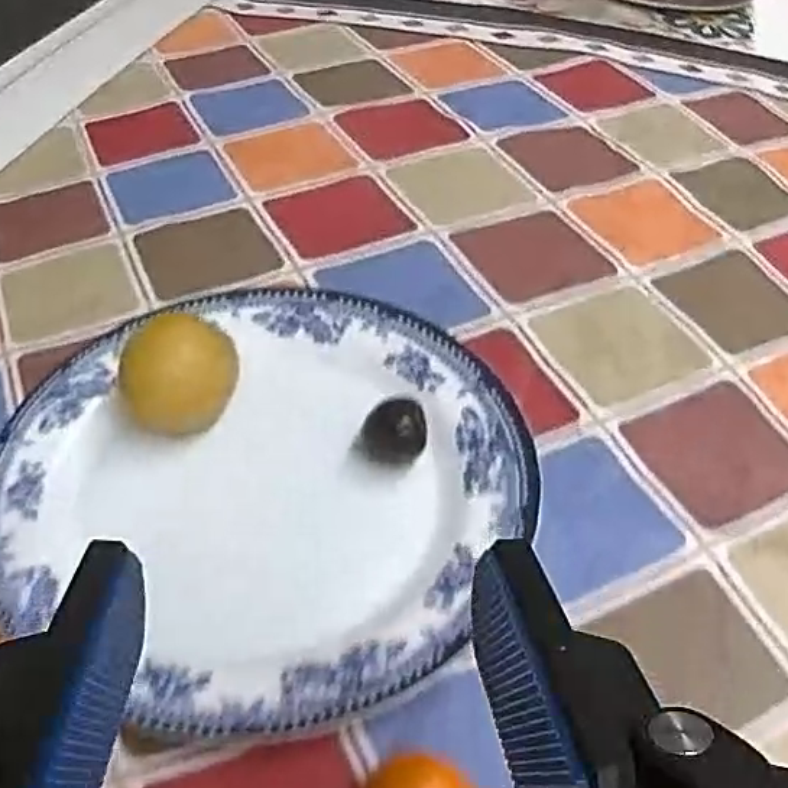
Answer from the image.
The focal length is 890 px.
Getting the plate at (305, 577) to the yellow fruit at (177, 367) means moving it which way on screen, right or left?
left

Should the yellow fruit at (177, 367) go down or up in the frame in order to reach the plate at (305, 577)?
down

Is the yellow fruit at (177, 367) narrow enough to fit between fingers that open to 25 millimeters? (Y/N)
N

